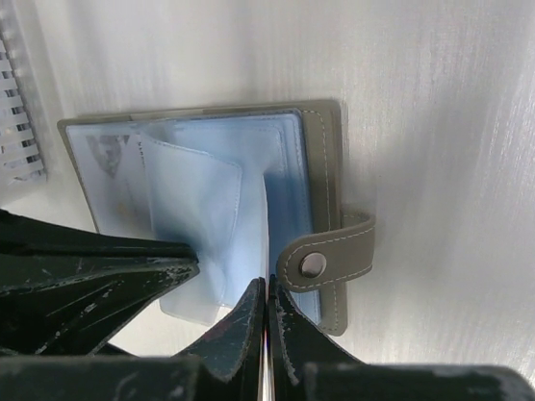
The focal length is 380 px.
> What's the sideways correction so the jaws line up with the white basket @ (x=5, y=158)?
Probably 0.154 metres to the left.
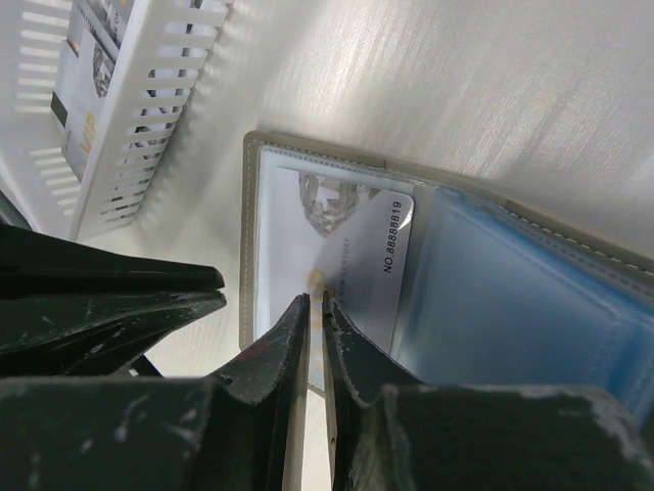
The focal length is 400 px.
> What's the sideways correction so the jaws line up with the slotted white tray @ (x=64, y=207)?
Probably 0.147 metres to the left.
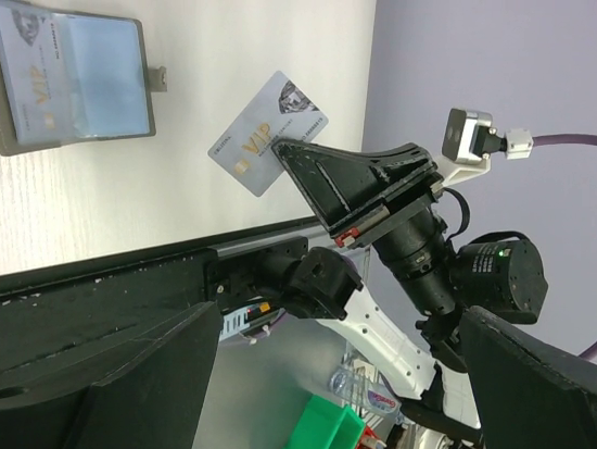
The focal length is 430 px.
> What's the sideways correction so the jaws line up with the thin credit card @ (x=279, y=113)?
Probably 0.045 metres to the left.
